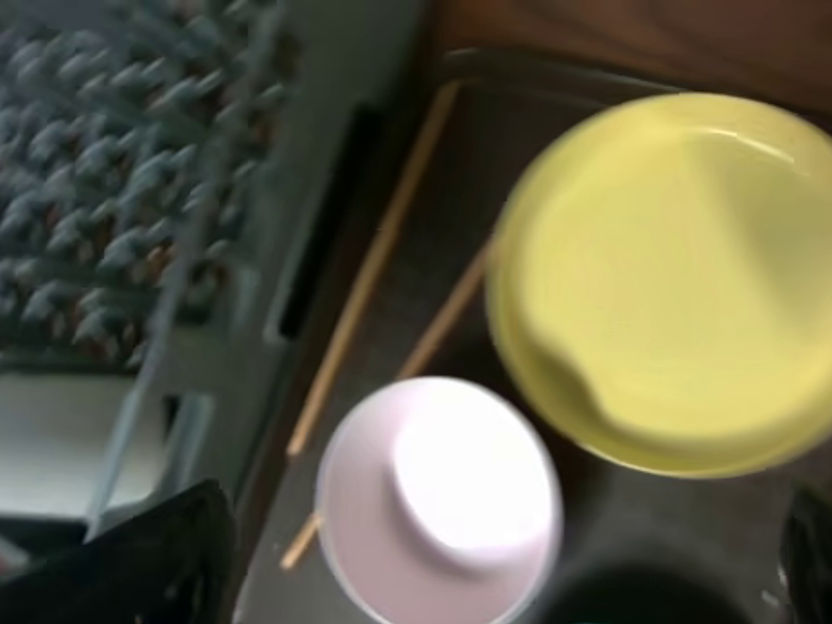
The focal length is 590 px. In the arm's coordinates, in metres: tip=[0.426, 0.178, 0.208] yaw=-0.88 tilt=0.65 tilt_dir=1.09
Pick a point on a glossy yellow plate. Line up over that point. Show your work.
Glossy yellow plate: at (696, 279)
Going straight down, the gripper lands at: (620, 457)
Gap right in the image ≈ 0.040 m
Gap up in the image ≈ 0.089 m
Image right, in the arm's axes = (cos(yaw), sin(yaw)) = (cos(-0.88), sin(-0.88)) = (0.637, -0.771)
Image up, in the arm's axes = (-sin(yaw), cos(yaw)) = (0.771, 0.637)
Move = gap right × image right + gap up × image up = 0.040 × (0.637, -0.771) + 0.089 × (0.771, 0.637) = (0.094, 0.026) m
Goal = tip + move = (0.426, 0.178) + (0.094, 0.026) = (0.520, 0.204) m
Distance to move = √(0.094² + 0.026²) = 0.098 m
Lined up to begin with (within 0.02 m)? 0.098 ≥ 0.02, so no
